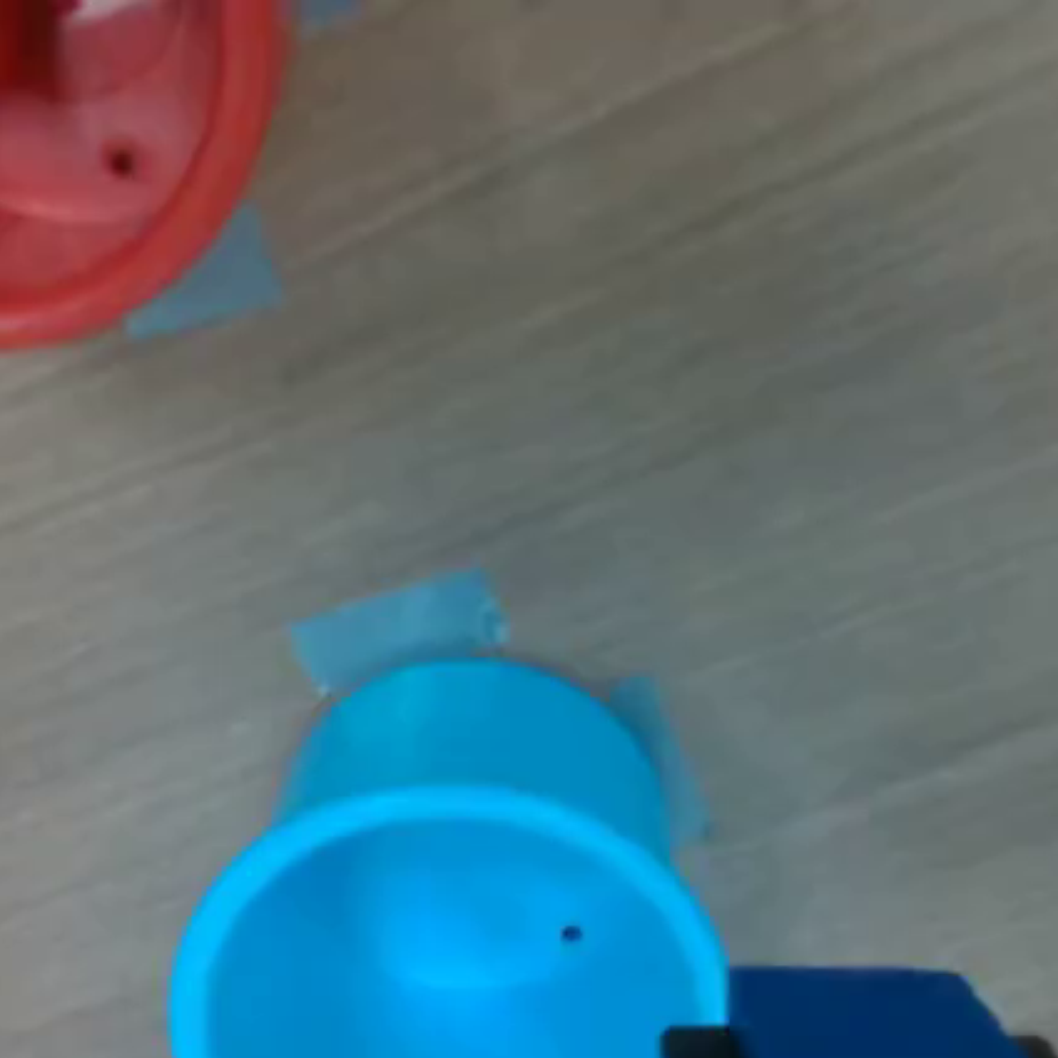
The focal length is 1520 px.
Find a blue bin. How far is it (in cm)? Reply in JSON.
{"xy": [431, 982], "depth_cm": 34.9}
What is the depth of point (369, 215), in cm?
28.7
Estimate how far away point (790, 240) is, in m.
0.29
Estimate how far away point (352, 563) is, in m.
0.31
